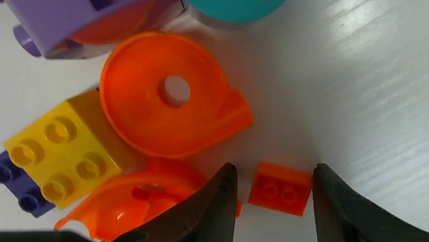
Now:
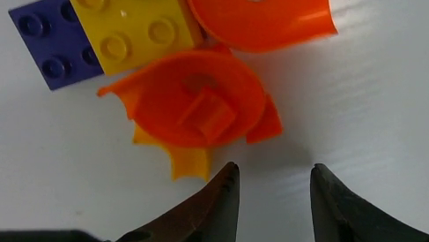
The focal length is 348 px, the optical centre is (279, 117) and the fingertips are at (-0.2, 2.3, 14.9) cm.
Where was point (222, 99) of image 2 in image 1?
[169, 197]
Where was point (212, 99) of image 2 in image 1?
[160, 200]
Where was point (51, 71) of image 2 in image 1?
[31, 203]
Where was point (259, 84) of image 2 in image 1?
[201, 176]
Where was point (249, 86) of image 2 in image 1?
[189, 183]
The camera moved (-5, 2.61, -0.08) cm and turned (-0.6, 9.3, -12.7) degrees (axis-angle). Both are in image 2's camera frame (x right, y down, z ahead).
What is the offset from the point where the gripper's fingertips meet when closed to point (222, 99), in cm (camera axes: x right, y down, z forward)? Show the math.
Match in image 1: (169, 197)
Lens distortion: small
With the camera's turn undone = (169, 197) rotated by (0.6, -9.3, 12.7) degrees = (88, 164)
Parallax in x = 88 - 222 = -134 px
Pixels from centre = 88 - 279 = -191 px
Depth = (focal length * move right - pixels from centre * move ahead) / parallax = (348 * (-5) - (-191) * (-0.08)) / (-134) = (-1740 - 15.28) / (-134) = -1755.28 / (-134) = 13.1 cm
Right of the camera = (x - centre x) * depth / focal length = (222 - 279) * 13.1 / 348 = -2.1 cm
Down from the camera = (y - centre y) * depth / focal length = (99 - 117) * 13.1 / 348 = -0.7 cm
From the fingertips = (right, down, depth) - fingertips = (-2.1, -0.7, 13.1) - (-0.2, 2.3, 14.9) = (-1.9, -3.0, -1.8) cm
Between the fingers? no
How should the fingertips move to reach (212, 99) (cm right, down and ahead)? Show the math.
Match in image 1: (160, 200)
Lens distortion: small
With the camera's turn undone = (160, 200) rotated by (0.6, -9.3, 12.7) degrees = (77, 166)
Parallax in x = 77 - 212 = -135 px
Pixels from centre = 77 - 279 = -202 px
Depth = (focal length * move right - pixels from centre * move ahead) / parallax = (348 * (-5) - (-202) * (-0.08)) / (-135) = (-1740 - 16.16) / (-135) = -1756.16 / (-135) = 13.0 cm
Right of the camera = (x - centre x) * depth / focal length = (212 - 279) * 13.0 / 348 = -2.5 cm
Down from the camera = (y - centre y) * depth / focal length = (99 - 117) * 13.0 / 348 = -0.7 cm
From the fingertips = (right, down, depth) - fingertips = (-2.5, -0.7, 13.0) - (-0.2, 2.3, 14.9) = (-2.3, -3.0, -1.9) cm
Between the fingers? no
